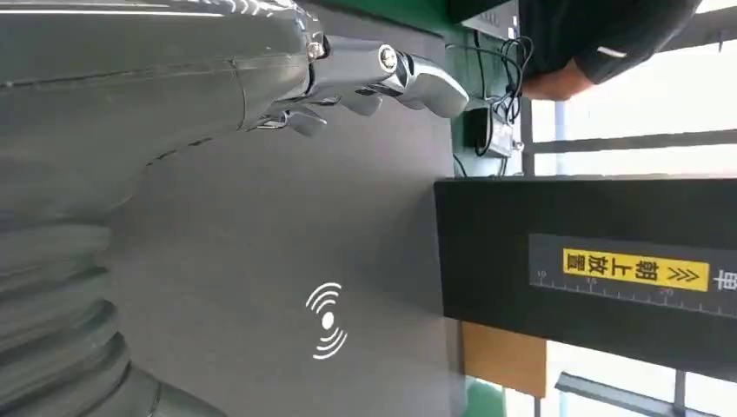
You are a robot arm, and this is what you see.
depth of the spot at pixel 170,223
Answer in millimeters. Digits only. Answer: 164
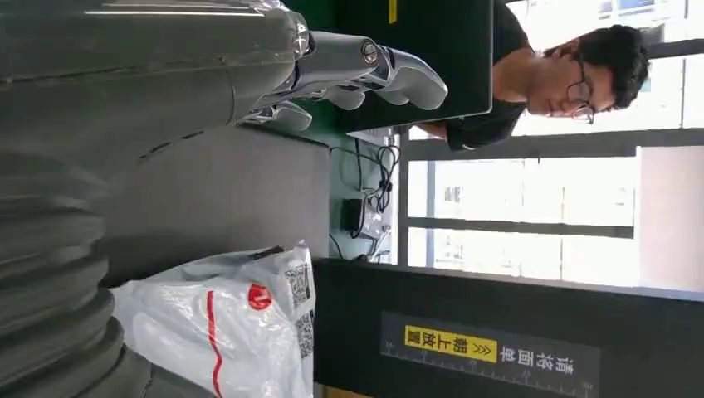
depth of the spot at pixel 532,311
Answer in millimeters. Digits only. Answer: 314
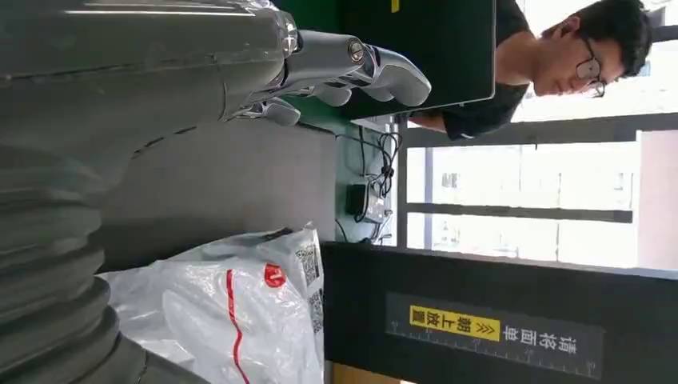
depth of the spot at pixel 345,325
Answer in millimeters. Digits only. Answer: 375
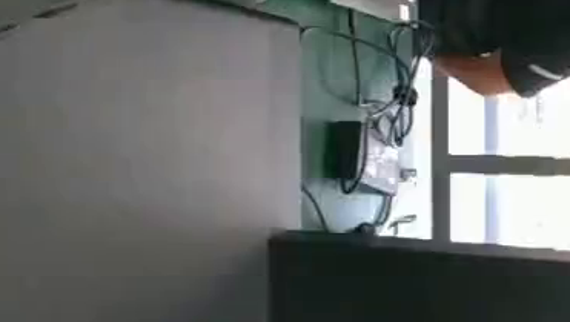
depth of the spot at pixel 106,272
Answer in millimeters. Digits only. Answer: 293
